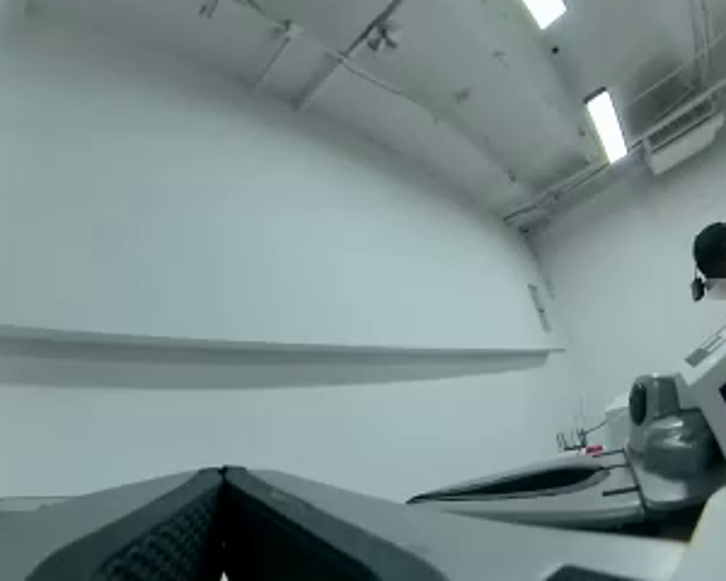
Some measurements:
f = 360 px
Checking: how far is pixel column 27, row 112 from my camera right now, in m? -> 0.88 m.
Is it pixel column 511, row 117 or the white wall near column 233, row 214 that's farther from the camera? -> It would be pixel column 511, row 117.
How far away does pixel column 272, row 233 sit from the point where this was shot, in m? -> Somewhere near 1.56 m.
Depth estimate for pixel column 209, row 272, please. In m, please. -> Estimated at 1.24 m.
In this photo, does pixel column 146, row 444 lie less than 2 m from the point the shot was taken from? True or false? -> true
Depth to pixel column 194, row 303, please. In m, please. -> Depth: 1.14 m.
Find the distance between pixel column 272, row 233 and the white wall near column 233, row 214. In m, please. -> The distance is about 0.20 m.
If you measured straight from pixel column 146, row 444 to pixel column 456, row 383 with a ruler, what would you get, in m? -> 2.04 m
